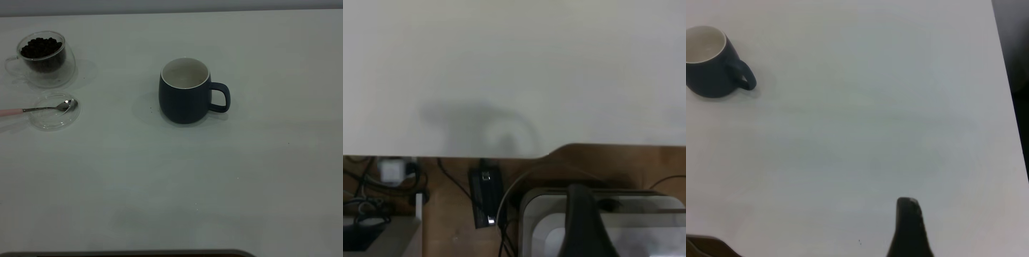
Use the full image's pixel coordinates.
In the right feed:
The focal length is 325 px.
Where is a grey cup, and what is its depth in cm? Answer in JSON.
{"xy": [709, 63], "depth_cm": 48.8}
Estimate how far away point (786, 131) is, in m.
0.530
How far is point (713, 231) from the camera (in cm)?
45.4
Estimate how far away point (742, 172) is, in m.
0.496
